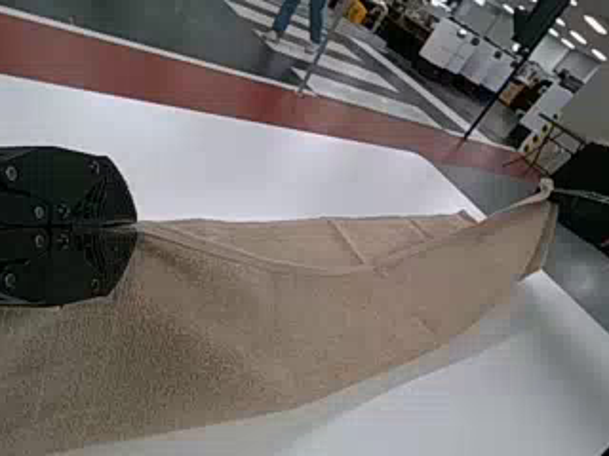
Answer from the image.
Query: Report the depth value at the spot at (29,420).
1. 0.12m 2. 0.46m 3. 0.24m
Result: 3.
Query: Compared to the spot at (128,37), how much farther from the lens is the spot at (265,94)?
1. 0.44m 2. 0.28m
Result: 1.
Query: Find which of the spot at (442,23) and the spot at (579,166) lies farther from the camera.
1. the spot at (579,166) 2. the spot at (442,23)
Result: 2.
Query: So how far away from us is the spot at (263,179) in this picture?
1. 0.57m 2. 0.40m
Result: 1.
